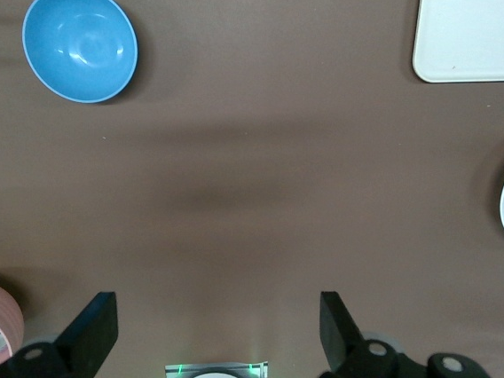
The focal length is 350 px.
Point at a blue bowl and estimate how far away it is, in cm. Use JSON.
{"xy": [77, 35], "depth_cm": 44.3}
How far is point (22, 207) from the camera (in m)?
0.528
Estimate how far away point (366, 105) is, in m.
0.499
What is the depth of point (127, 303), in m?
0.591
